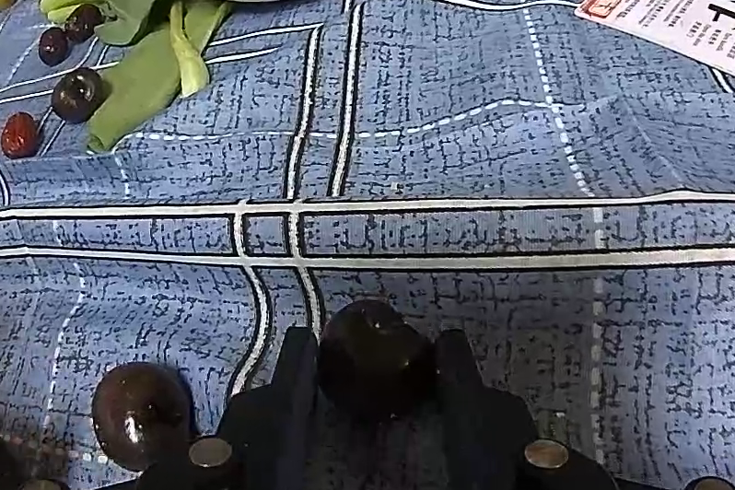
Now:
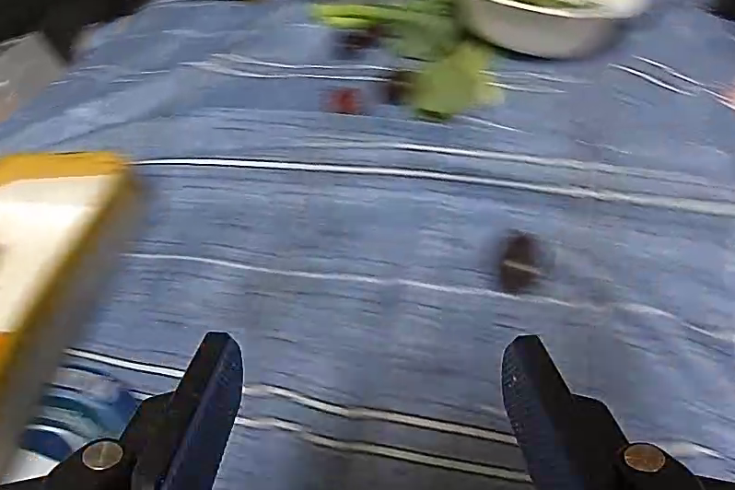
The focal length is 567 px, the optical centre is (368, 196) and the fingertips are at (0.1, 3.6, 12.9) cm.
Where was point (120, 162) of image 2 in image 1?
out of view
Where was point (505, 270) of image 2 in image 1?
[124, 432]
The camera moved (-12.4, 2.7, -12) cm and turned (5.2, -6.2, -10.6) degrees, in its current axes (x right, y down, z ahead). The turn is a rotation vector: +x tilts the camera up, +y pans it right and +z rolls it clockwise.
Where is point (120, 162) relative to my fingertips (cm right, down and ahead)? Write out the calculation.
Match in image 1: out of view, so can't triangulate
Depth ~ 30.8 cm
Right of the camera ~ -14.5 cm
Down from the camera ~ -2.0 cm
Offset = (right, down, depth) - fingertips = (-14.5, -2.0, 30.8) - (0.1, 3.6, 12.9) = (-14.6, -5.6, 17.9) cm
Would the fingertips close on that exact spot? no
